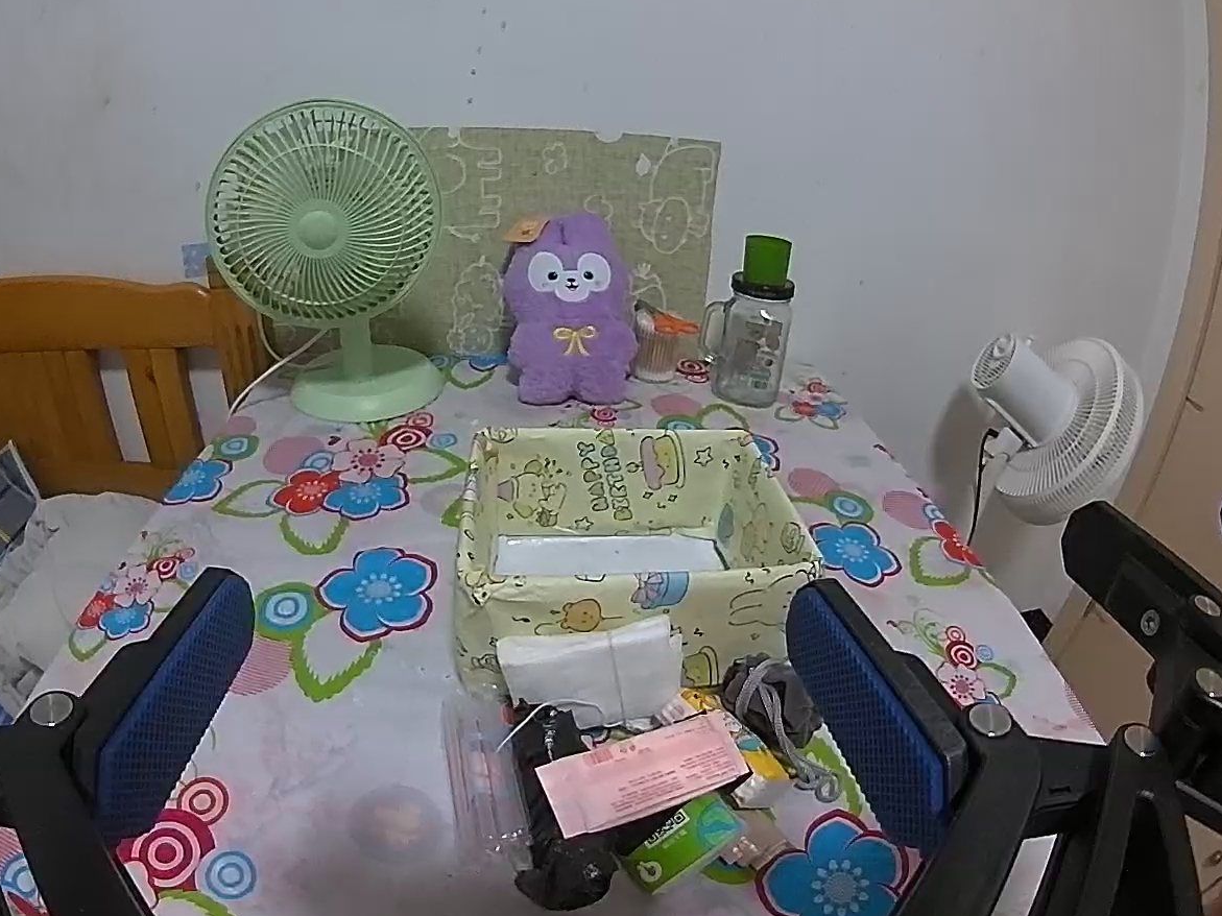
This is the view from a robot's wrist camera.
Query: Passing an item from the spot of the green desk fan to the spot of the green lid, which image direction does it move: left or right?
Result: right
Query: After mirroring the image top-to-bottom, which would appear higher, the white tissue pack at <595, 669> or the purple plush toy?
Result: the white tissue pack
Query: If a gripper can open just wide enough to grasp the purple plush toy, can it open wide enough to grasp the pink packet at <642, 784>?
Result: yes
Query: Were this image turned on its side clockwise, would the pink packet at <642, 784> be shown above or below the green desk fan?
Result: below
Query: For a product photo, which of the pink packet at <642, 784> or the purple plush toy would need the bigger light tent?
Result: the purple plush toy
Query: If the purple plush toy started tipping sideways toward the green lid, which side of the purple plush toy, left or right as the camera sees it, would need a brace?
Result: right
